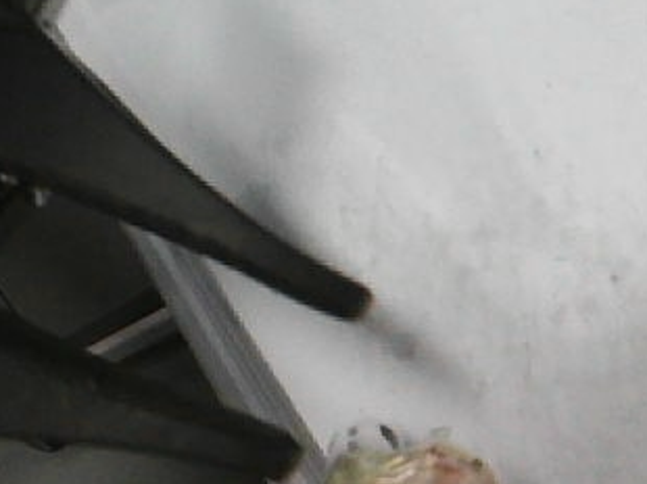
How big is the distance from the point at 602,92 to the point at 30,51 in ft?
0.36

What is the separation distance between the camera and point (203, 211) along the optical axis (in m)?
0.16

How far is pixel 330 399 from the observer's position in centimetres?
26.8

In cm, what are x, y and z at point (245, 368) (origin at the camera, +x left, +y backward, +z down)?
(2.3, -29.6, 3.7)

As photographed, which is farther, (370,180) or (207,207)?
(370,180)

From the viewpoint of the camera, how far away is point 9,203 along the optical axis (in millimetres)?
201

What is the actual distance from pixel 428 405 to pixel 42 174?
11.5 cm

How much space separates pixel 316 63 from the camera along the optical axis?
278 mm

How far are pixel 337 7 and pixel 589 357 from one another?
0.12 meters

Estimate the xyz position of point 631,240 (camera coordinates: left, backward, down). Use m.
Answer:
(-0.060, -0.198, 0.000)

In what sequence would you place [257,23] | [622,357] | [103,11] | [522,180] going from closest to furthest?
[622,357]
[522,180]
[257,23]
[103,11]

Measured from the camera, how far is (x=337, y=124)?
269mm

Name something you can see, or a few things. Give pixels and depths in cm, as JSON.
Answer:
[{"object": "board", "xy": [526, 243], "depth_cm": 21.8}]

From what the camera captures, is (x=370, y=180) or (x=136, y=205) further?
(x=370, y=180)

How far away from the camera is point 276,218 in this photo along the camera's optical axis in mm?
290

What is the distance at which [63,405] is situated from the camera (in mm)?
158

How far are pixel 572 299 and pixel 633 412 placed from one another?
0.086 feet

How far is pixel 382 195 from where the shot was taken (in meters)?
0.25
